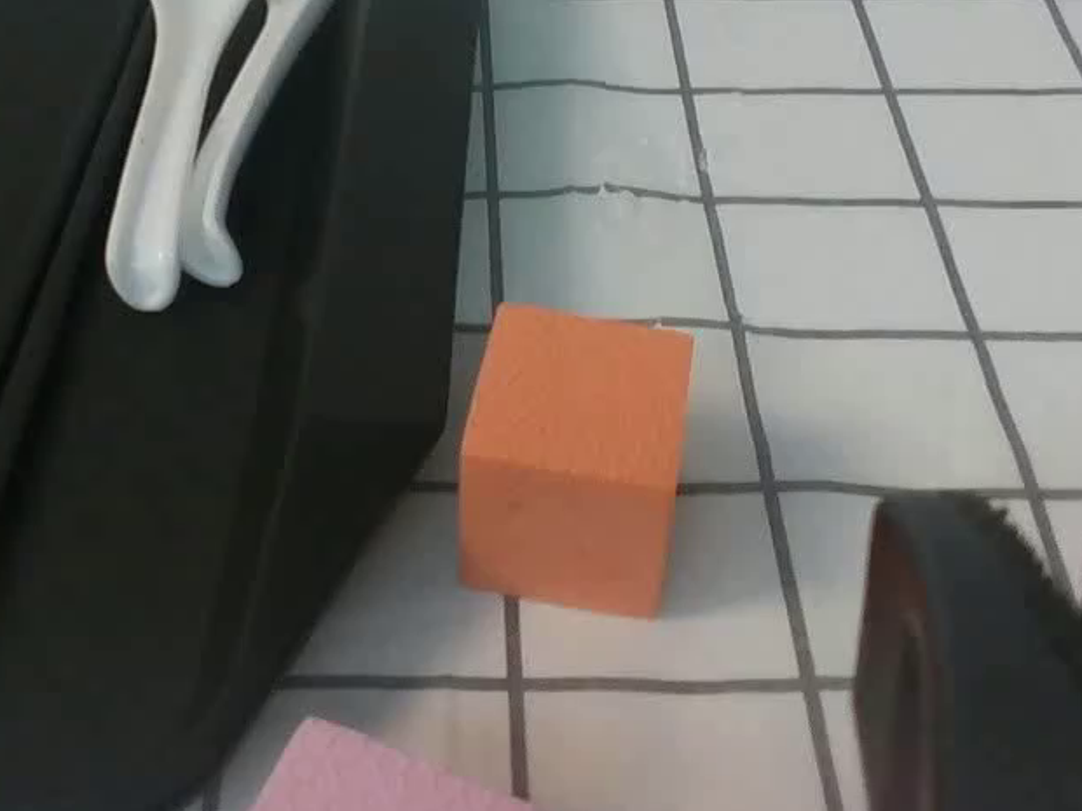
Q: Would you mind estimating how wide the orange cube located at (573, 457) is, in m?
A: 0.035 m
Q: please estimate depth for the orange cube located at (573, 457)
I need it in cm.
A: 25.5 cm
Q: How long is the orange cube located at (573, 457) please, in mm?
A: 50 mm
